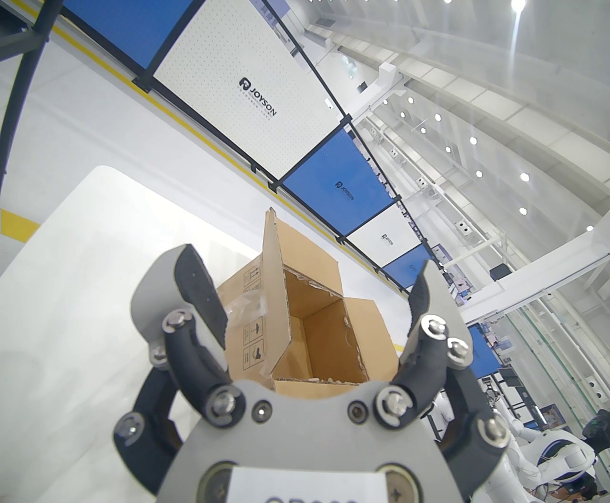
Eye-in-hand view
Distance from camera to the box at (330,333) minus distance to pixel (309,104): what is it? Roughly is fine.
About -1.5 m
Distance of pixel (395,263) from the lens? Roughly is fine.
About 4.2 m
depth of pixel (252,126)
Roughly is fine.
About 2.2 m
